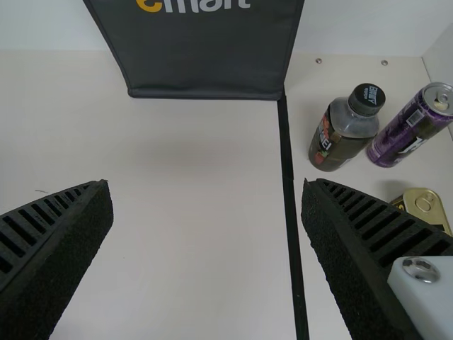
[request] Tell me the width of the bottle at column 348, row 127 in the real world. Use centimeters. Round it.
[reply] Roughly 7 cm.
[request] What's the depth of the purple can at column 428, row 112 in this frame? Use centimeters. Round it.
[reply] Roughly 36 cm.
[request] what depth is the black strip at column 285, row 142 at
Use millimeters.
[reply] Roughly 507 mm.
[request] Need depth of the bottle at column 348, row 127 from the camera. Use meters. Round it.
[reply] Roughly 0.37 m.
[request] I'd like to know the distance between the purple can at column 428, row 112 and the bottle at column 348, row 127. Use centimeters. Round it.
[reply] Roughly 10 cm.
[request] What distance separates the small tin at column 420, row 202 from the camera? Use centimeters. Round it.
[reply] Roughly 41 cm.
